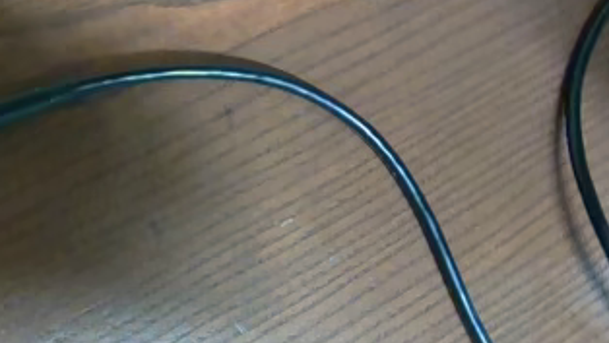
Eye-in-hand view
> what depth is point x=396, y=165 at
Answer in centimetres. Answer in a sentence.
Point x=396, y=165 sits 20.0 centimetres from the camera.
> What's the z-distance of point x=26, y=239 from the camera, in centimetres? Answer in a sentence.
From where the picture was taken, point x=26, y=239 is about 14.9 centimetres away.
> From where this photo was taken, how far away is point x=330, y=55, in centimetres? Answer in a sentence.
Point x=330, y=55 appears at a camera distance of 19.7 centimetres.
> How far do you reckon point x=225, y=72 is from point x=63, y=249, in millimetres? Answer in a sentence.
Going straight from point x=225, y=72 to point x=63, y=249 covers 66 millimetres.
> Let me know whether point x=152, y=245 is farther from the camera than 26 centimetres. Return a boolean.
False
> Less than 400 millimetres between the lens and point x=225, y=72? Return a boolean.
True
